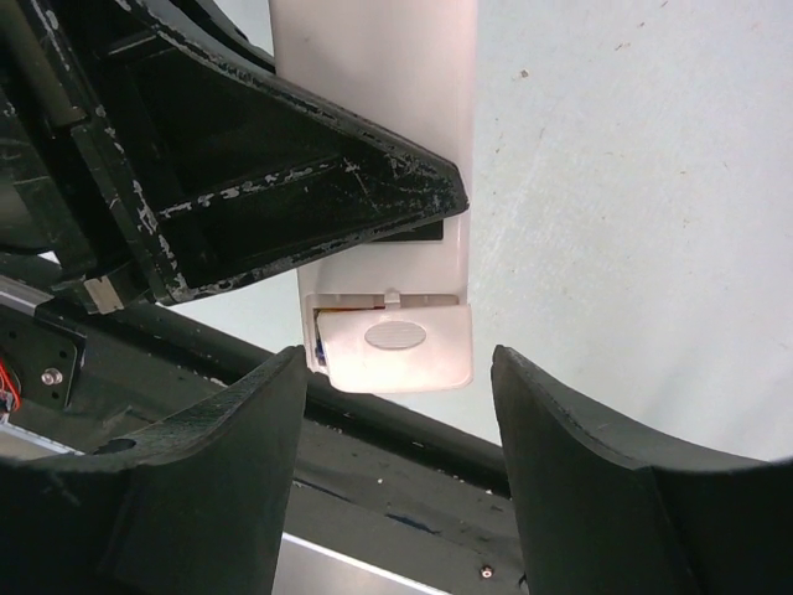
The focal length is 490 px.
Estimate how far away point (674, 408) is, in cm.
36.7
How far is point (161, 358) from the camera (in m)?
0.38
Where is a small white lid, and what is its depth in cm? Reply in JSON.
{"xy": [400, 350], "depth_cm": 15.8}
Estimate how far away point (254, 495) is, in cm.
9.8
